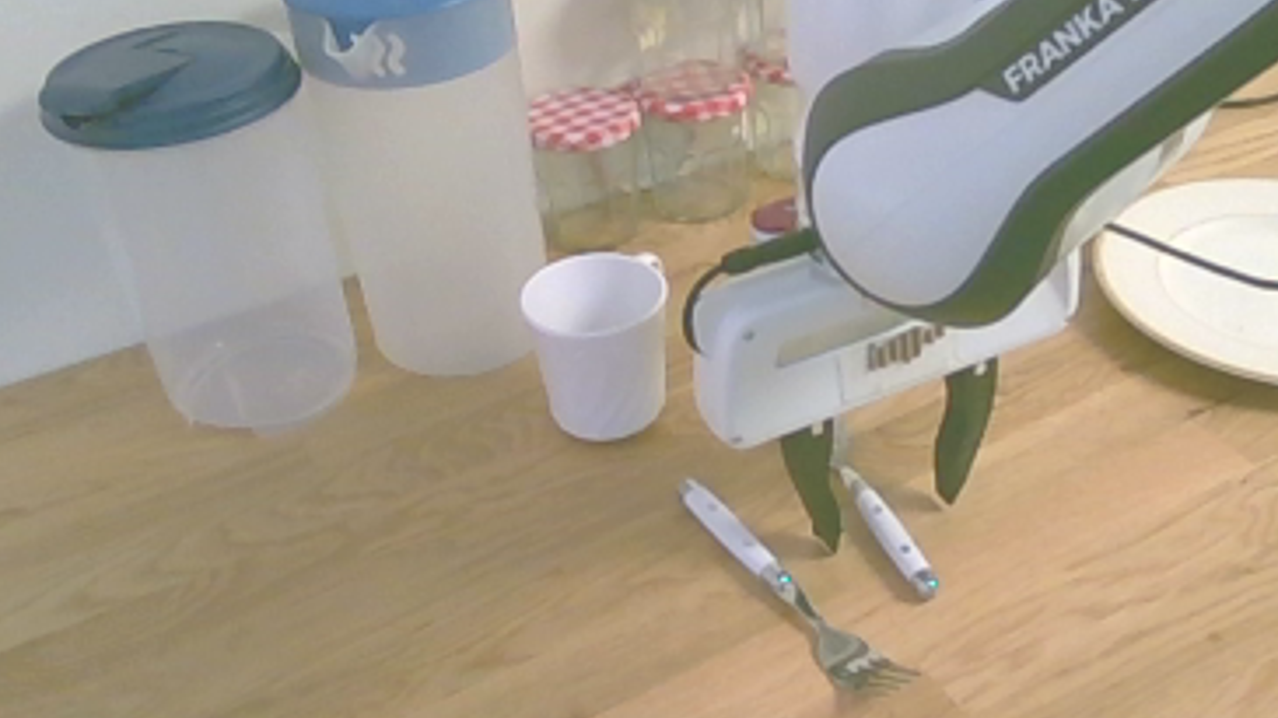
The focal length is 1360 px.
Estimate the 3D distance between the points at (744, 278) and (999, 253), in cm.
18.7
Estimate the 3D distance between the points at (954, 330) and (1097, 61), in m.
0.276
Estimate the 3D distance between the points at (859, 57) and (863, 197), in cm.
11.0
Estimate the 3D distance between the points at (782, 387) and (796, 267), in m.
0.056
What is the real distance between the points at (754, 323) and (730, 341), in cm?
1.3
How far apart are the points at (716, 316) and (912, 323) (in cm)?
9.8
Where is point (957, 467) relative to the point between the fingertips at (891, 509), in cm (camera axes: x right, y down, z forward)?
3.6, -2.3, 0.0
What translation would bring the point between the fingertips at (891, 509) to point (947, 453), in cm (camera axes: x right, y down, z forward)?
3.1, -3.0, 0.7
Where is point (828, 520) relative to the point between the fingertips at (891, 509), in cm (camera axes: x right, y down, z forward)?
-3.4, 0.2, -3.6
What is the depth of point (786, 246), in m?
0.603
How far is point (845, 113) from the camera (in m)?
0.452
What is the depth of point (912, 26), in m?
0.528
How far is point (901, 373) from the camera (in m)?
0.658
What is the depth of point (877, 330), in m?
0.637
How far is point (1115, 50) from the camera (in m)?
0.389
